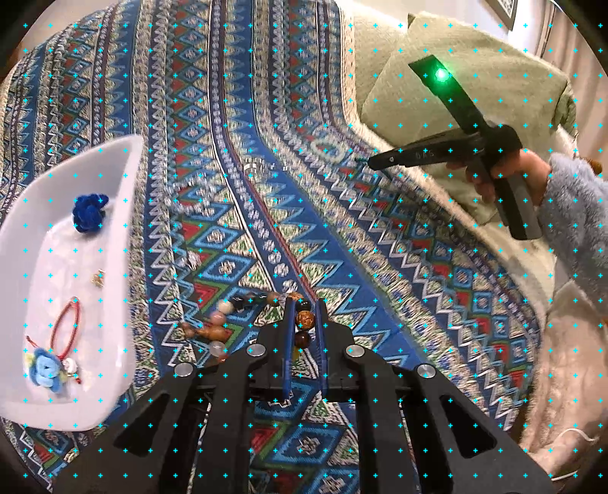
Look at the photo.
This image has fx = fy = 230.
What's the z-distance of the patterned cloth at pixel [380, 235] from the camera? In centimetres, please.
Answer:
23.5
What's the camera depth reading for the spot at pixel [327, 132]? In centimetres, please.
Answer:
39.1
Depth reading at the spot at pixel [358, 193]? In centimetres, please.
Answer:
28.0
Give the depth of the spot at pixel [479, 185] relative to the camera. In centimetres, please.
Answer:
18.9
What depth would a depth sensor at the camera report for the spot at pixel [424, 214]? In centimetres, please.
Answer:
27.2
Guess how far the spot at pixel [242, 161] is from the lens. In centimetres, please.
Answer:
29.4
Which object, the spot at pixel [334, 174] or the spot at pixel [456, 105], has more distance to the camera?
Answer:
spot at pixel [334, 174]
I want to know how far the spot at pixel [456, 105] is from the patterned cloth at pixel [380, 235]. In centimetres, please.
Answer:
15.5
